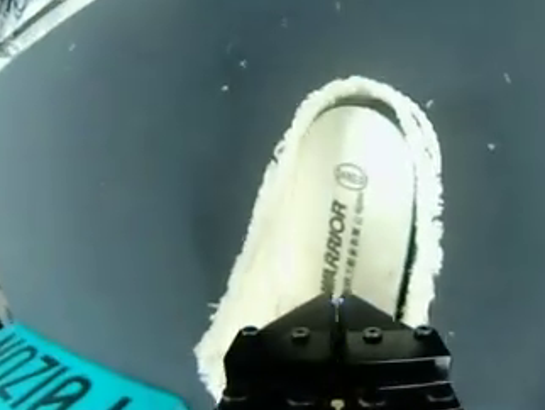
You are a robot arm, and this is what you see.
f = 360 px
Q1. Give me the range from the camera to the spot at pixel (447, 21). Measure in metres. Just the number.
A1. 0.150

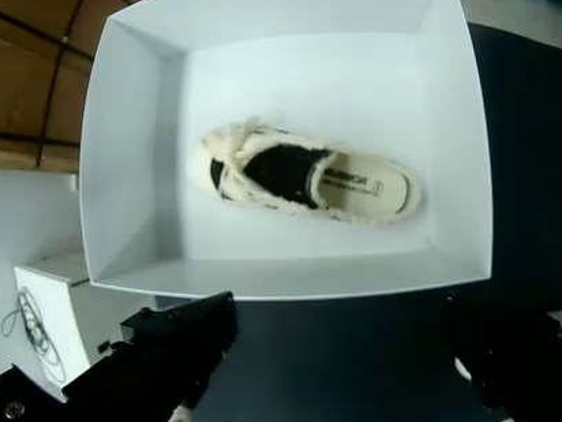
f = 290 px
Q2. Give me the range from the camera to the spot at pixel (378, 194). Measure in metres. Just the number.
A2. 0.300

